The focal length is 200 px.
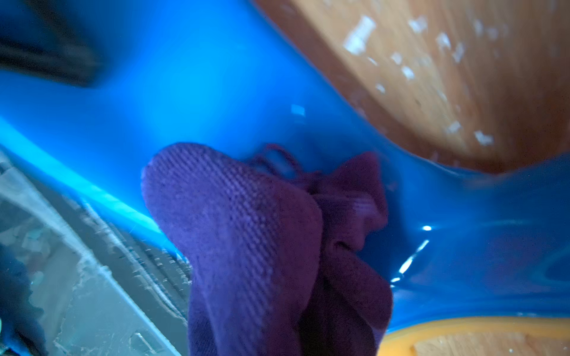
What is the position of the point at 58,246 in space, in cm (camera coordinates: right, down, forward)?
(-16.6, 4.9, 14.9)

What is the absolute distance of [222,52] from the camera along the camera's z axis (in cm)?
10.0

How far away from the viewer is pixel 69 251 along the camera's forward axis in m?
0.149

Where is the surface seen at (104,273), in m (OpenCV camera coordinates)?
(-0.131, 0.067, 0.147)

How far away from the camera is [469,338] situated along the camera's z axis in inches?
5.32

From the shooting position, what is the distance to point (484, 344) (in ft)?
0.433

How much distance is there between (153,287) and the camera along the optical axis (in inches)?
5.73

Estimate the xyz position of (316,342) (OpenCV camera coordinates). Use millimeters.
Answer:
(13, 54, 70)

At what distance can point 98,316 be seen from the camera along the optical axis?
14.6 cm

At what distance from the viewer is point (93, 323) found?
14.5cm

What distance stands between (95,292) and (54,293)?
32 mm

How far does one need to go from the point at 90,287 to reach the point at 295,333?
0.170 m

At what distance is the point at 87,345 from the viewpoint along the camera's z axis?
14.4 centimetres

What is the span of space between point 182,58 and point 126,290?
155 mm

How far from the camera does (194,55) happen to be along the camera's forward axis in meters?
0.098
